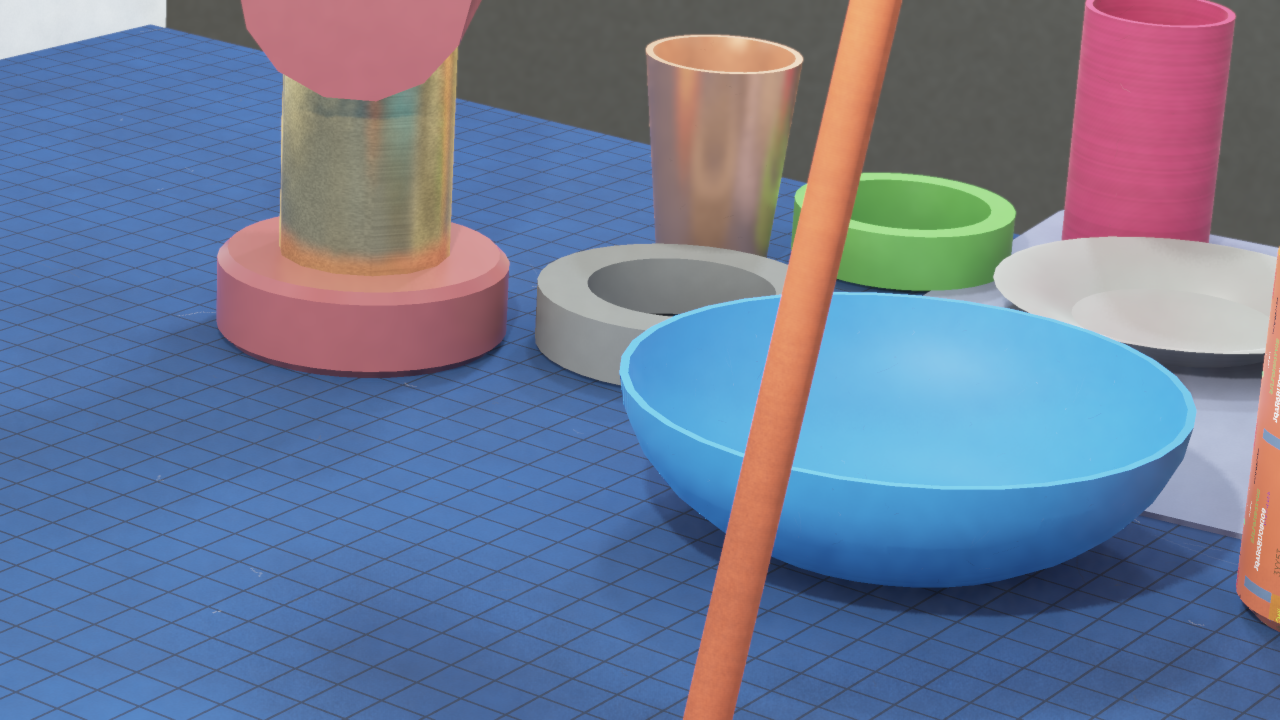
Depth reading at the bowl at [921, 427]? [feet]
approx. 4.0 feet
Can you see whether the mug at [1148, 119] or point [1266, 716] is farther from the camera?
the mug at [1148, 119]
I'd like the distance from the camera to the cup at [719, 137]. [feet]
approx. 4.5 feet
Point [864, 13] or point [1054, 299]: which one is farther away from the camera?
point [1054, 299]
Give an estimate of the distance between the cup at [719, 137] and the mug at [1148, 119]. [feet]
approx. 0.6 feet
